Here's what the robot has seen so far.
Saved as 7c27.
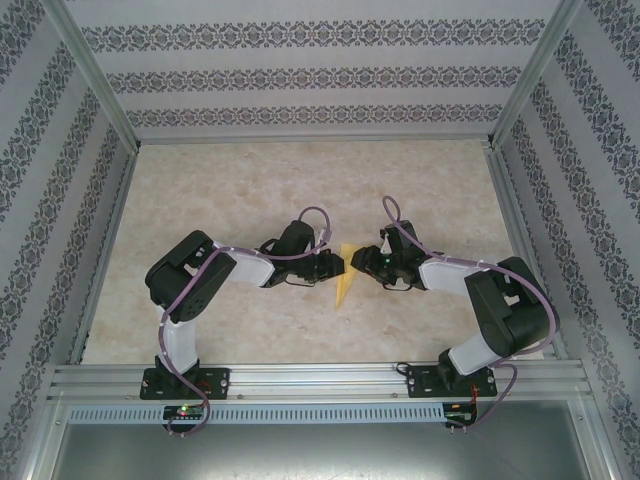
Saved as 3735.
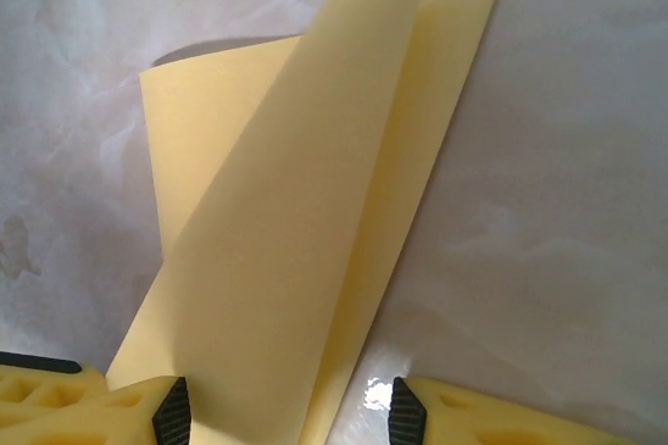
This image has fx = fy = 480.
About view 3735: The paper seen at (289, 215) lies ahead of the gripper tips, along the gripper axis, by 0.011 m.
